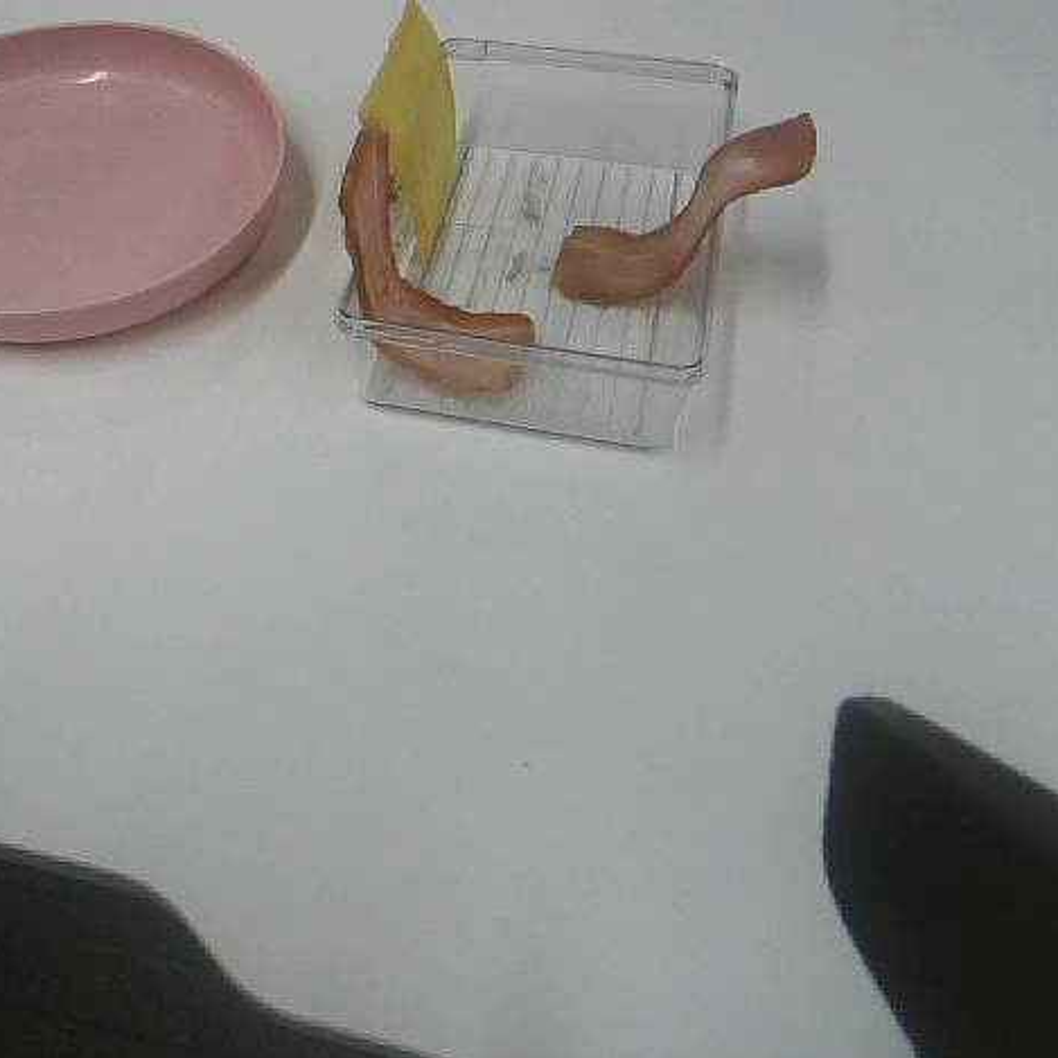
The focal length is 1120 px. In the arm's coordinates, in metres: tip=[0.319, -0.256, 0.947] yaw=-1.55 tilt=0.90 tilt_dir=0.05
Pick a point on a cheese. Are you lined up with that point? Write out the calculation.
Cheese: pixel (411, 95)
Where the gripper would land if it went straight down: (399, 1020)
Error right in the picture ≈ 0.011 m
Error up in the picture ≈ 0.334 m
Picture right, in the arm's axes = (cos(yaw), sin(yaw)) = (cos(-1.55), sin(-1.55)) = (0.021, -1.000)
Picture up, in the arm's axes = (-sin(yaw), cos(yaw)) = (1.000, 0.021)
Move = error right * picture right + error up * picture up = 0.011 * (0.021, -1.000) + 0.334 * (1.000, 0.021) = (0.334, -0.004) m
New position = tip + move = (0.319, -0.256) + (0.334, -0.004) = (0.653, -0.260) m
Distance to move = sqrt(0.334^2 + (-0.004)^2) = 0.334 m
Lined up (within 0.02 m)? 0.334 >= 0.02, so no
